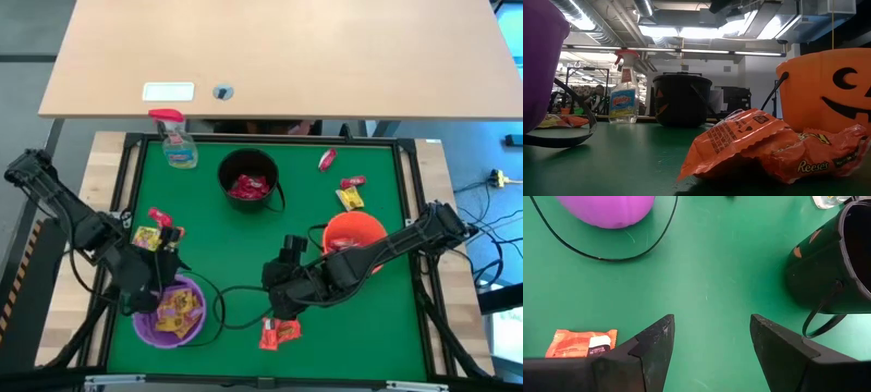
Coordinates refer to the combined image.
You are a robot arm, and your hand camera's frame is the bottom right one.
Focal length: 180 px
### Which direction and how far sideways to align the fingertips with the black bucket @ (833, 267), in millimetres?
179 mm right

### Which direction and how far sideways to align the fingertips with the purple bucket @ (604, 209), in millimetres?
130 mm left

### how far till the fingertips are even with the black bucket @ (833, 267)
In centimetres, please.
14.4 cm

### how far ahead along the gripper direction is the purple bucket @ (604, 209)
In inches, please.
6.1 in

